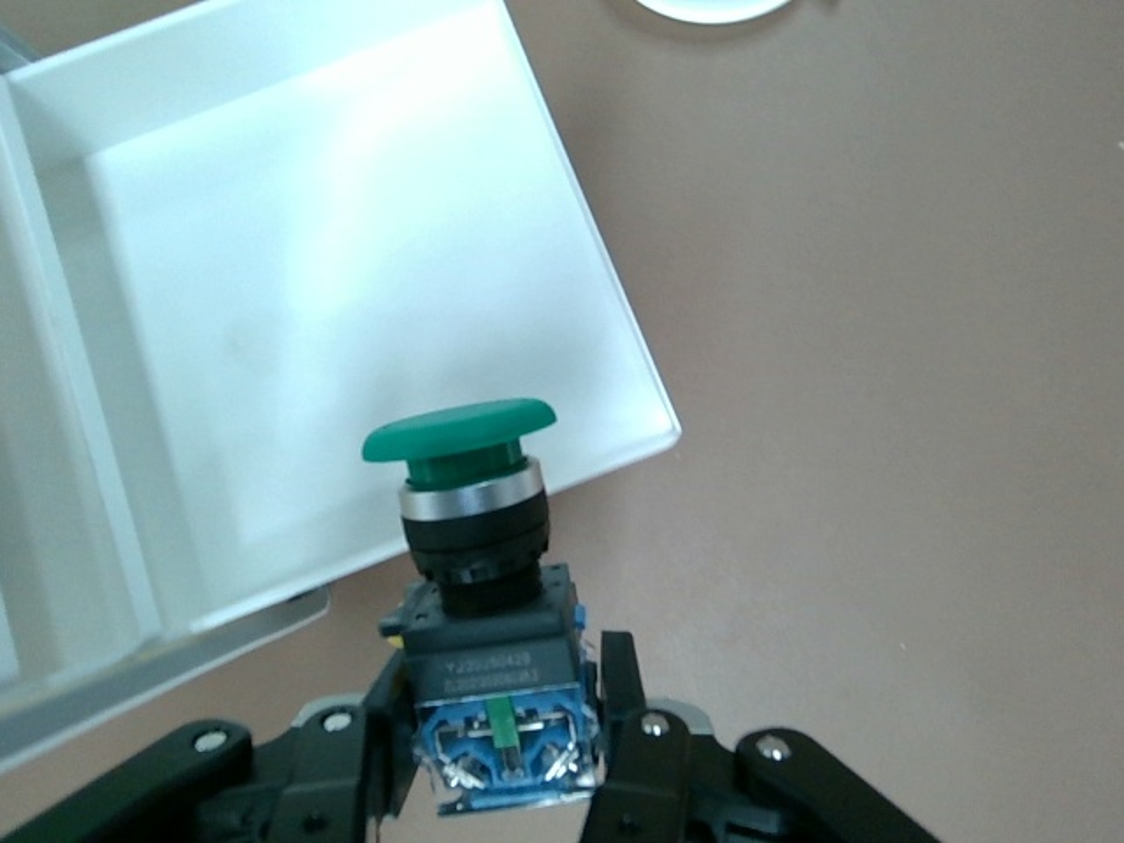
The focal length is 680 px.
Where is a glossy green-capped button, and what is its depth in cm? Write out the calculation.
Position in the image: (459, 446)
Endpoints: (387, 461), (543, 428)
Span in the image = sqrt((543 - 387)^2 + (461 - 428)^2) = 159 px
True span: about 3.0 cm
Distance = focal length * true span / span in the image = 680 * 3.0 / 159 = 12.8 cm
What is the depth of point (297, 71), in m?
0.353
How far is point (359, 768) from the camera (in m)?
0.103
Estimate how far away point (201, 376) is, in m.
0.339
